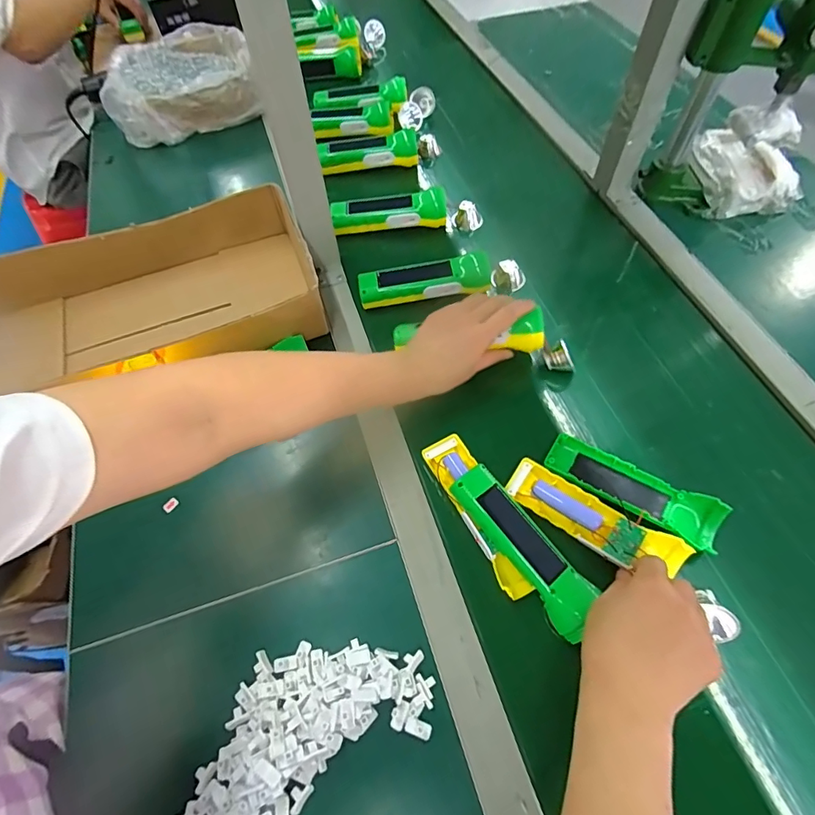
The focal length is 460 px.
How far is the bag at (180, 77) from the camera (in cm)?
82.6
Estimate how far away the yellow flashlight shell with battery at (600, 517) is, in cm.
42.2
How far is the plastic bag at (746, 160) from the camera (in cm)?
62.1
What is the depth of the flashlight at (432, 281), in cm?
58.3
